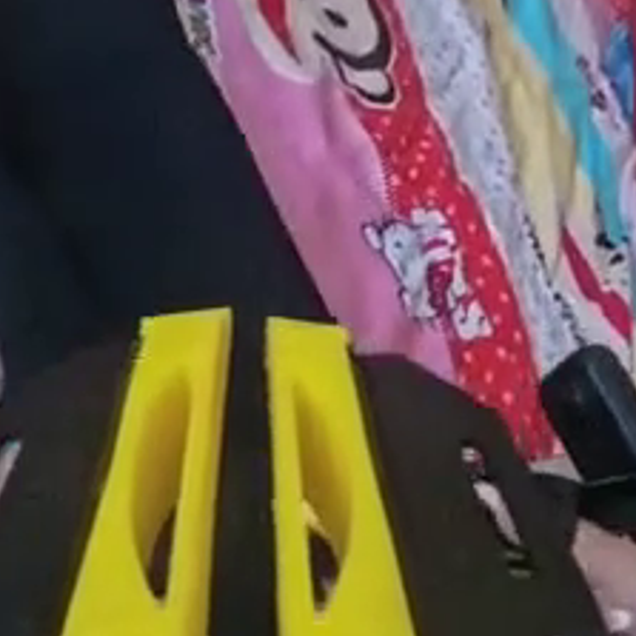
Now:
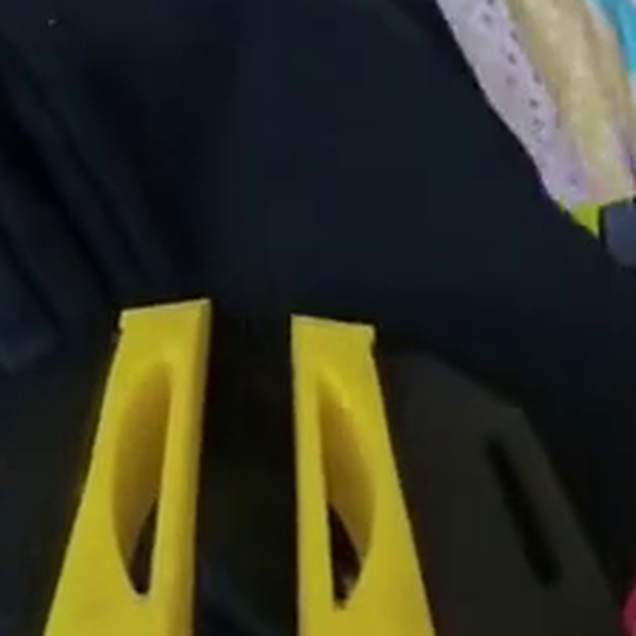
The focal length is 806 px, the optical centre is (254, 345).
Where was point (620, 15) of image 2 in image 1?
[581, 127]
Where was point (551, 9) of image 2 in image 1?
[529, 109]
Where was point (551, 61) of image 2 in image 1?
[521, 140]
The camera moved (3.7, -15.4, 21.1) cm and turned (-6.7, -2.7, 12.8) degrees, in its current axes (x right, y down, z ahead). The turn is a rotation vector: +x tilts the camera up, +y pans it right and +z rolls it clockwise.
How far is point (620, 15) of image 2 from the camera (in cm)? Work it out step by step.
Match in image 1: (581, 127)
Lens distortion: too large to triangulate
Depth ~ 57.9 cm
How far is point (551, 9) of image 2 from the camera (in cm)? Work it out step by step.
Match in image 1: (529, 109)
Lens distortion: too large to triangulate
Depth ~ 52.5 cm
